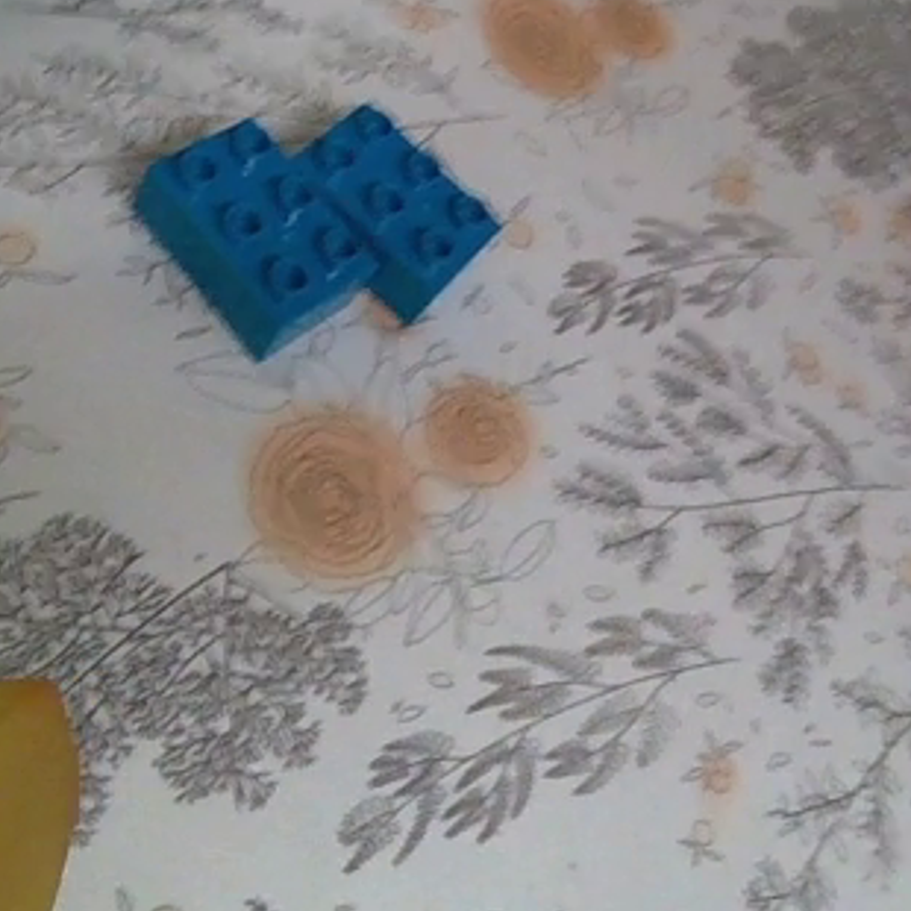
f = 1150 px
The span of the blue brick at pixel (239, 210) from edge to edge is 5 cm.
